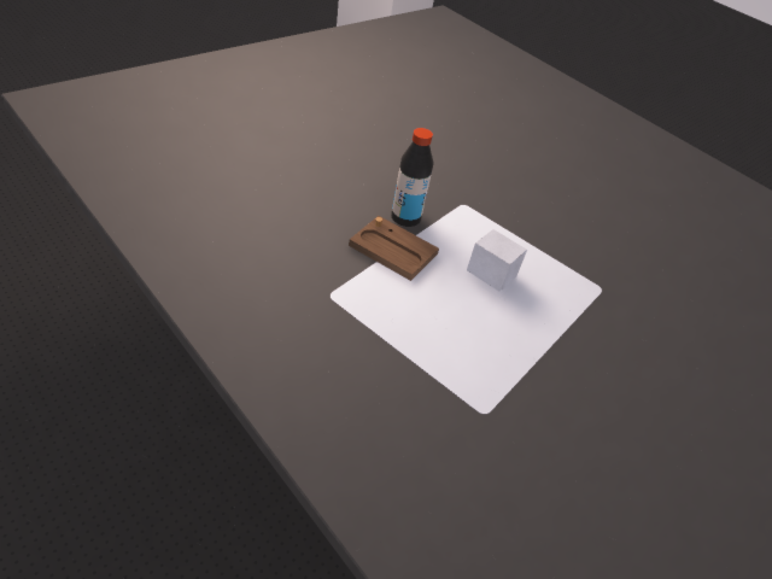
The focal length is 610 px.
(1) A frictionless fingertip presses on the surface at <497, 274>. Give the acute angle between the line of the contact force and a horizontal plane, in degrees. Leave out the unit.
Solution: 0
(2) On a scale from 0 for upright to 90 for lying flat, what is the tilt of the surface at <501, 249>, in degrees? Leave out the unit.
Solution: 89
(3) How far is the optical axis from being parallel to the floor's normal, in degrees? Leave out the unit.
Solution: 45
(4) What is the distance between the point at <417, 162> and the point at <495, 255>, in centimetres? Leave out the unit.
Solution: 19
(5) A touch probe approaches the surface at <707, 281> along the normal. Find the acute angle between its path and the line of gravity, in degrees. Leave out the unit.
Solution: 0
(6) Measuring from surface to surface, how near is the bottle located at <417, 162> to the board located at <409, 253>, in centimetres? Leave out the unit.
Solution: 2
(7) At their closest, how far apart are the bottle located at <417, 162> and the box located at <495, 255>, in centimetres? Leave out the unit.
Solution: 12
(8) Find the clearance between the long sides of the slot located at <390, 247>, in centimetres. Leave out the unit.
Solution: 3
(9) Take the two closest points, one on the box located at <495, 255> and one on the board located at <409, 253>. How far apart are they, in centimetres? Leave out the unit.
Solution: 5
